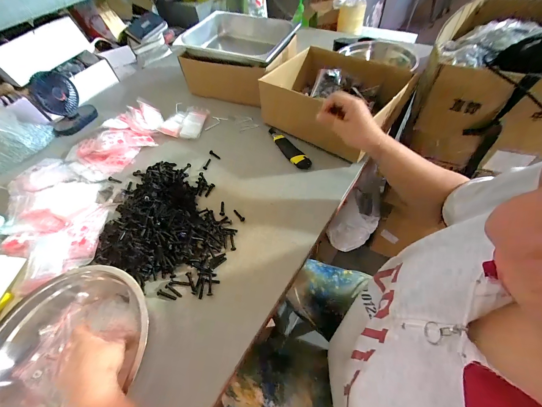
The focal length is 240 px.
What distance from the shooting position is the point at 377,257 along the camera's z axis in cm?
114.4

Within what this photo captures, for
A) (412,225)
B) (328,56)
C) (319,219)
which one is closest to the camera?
(319,219)

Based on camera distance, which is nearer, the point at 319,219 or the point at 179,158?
the point at 319,219

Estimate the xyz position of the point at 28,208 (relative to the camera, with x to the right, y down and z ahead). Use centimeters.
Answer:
(-56.2, 1.2, 54.7)

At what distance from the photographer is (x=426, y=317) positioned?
0.258 metres

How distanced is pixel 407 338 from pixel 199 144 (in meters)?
0.640

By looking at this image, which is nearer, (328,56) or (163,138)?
(328,56)

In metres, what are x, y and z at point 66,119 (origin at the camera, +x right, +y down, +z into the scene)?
(-0.677, -0.279, 0.782)

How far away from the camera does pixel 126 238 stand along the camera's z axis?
1.588 feet

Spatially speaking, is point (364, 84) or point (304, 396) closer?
point (304, 396)

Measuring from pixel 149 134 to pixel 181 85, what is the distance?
554 mm

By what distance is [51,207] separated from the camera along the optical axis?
1.818ft

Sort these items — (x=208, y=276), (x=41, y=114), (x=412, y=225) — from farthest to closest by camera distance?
(x=412, y=225) → (x=41, y=114) → (x=208, y=276)

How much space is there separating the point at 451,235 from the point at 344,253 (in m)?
0.924

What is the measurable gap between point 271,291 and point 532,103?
642 mm

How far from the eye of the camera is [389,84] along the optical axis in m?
0.669

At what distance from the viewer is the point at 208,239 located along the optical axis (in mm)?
497

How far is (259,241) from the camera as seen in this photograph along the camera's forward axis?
1.623 ft

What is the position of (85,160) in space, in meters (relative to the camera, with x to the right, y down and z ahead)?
(-0.519, -0.119, 0.658)

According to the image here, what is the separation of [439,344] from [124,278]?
1.468 feet

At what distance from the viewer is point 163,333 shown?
408mm

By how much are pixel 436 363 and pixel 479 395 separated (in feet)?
0.251

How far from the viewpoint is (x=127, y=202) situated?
0.567 meters
